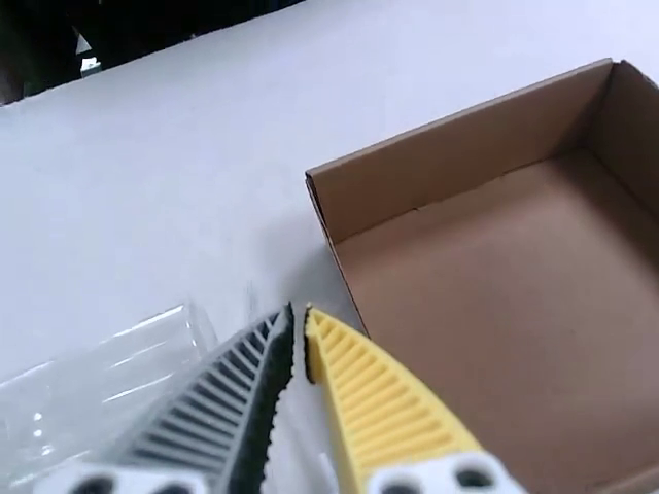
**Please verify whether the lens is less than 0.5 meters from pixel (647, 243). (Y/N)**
Y

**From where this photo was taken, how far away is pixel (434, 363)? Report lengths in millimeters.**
220

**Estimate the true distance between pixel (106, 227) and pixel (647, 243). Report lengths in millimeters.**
310

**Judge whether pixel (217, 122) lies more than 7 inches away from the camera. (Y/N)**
Y

